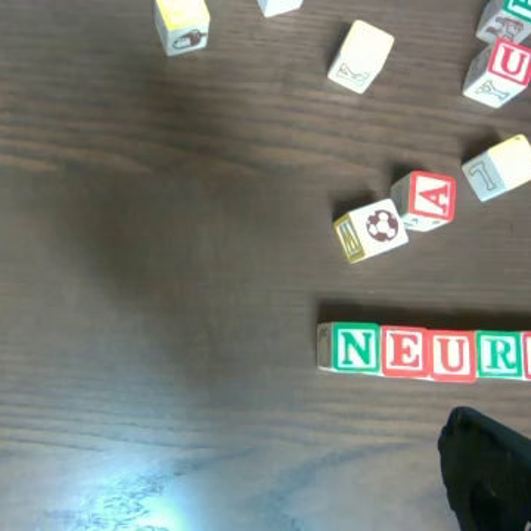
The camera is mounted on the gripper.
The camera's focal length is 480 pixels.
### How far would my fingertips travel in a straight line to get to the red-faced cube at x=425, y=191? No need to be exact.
27 centimetres

